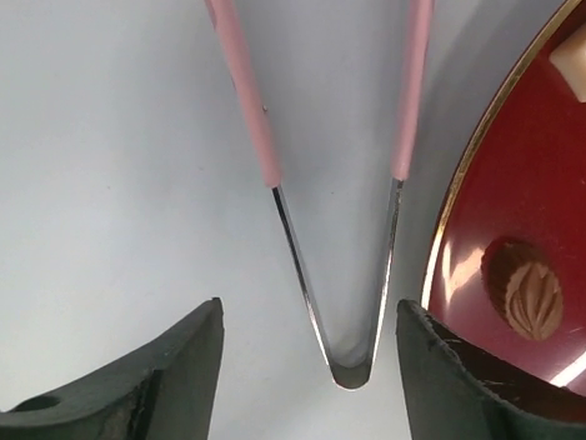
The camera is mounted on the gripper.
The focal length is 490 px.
### depth from camera for point column 371, row 49
Give it in cm. Answer in JSON.
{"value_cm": 16.5}

### I want to know how far point column 376, row 45 is from point column 166, row 19. Give it in cm. Answer in JSON.
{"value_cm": 6.9}

### Find the depth of point column 500, row 59. Give it in cm. Answer in JSON.
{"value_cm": 16.4}

### Checking: how far is point column 211, row 151 from my camera right now? Give it in cm. Answer in JSON.
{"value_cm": 17.5}

### Report the depth value at point column 166, row 19. Give it in cm. Answer in JSON.
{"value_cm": 16.4}

